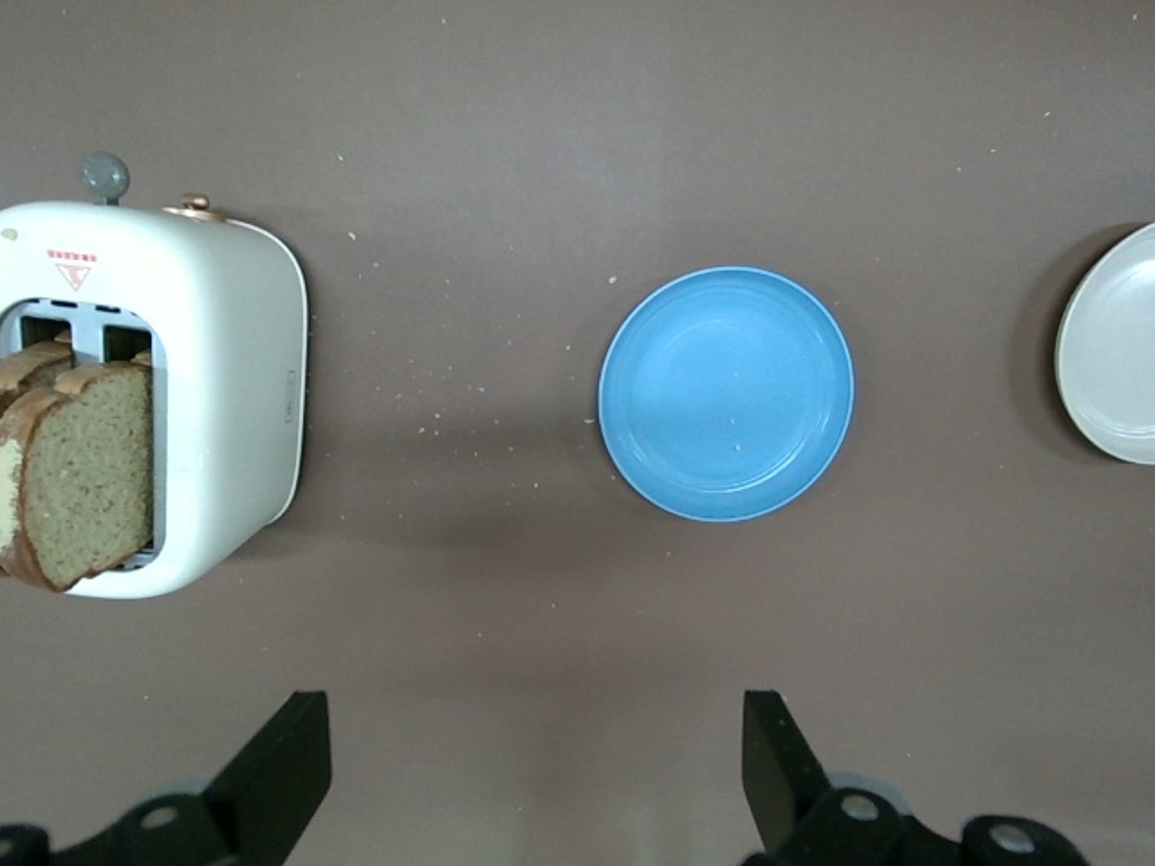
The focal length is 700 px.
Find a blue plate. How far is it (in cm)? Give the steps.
Position in the image: (728, 374)
Edges: (726, 267), (726, 520)
Apparent size = 520 - 267 = 253 px
Real size ≈ 19.9 cm
Depth = focal length * real size / apparent size = 700 * 19.9 / 253 = 55.1 cm
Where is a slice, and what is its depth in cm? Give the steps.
Position in the image: (74, 437)
Edges: (76, 368), (76, 580)
Apparent size = 580 - 368 = 212 px
Real size ≈ 10.7 cm
Depth = focal length * real size / apparent size = 700 * 10.7 / 212 = 35.3 cm
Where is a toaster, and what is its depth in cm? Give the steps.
Position in the image: (186, 284)
Edges: (154, 210), (154, 594)
Apparent size = 594 - 210 = 384 px
Real size ≈ 21.7 cm
Depth = focal length * real size / apparent size = 700 * 21.7 / 384 = 39.6 cm
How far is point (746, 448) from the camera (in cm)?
56.4
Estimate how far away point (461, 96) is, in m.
0.501
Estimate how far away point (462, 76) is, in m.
0.498
